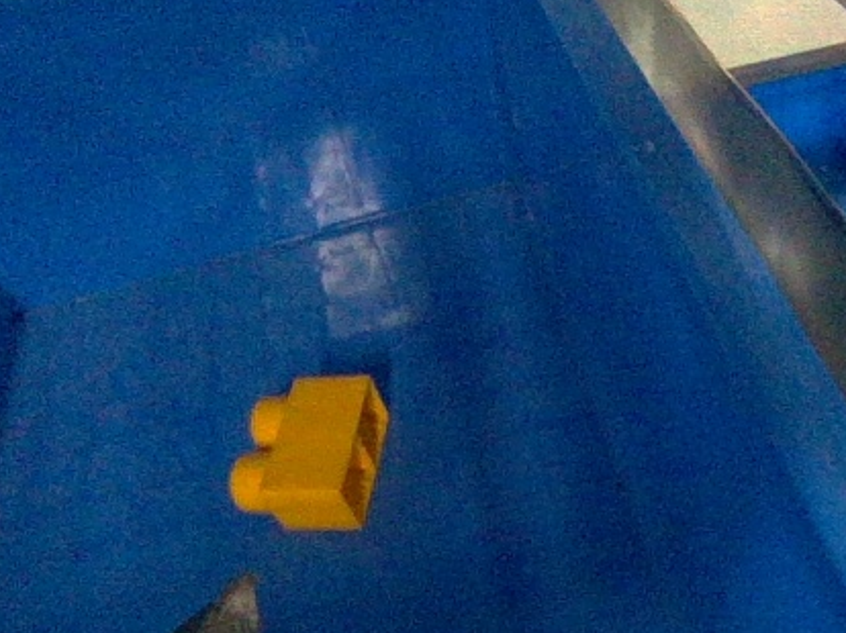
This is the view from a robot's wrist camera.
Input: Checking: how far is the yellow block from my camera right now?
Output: Approx. 14.2 inches
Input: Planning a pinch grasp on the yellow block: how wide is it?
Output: Approx. 2.4 inches
